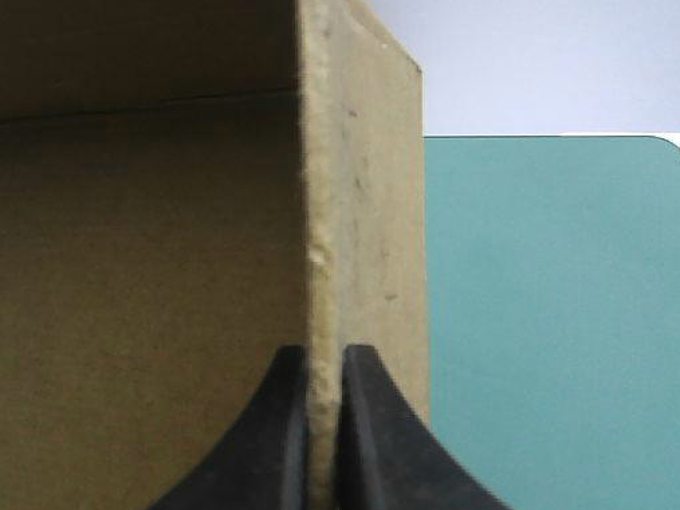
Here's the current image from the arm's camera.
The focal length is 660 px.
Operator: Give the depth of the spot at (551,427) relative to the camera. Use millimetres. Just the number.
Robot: 523
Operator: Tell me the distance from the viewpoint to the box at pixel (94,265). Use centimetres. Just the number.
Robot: 25.5
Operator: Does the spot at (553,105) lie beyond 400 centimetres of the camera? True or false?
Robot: false
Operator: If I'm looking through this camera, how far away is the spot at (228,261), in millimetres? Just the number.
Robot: 236
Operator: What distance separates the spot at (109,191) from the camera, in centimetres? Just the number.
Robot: 25.3
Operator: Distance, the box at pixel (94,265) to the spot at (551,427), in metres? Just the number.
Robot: 0.392
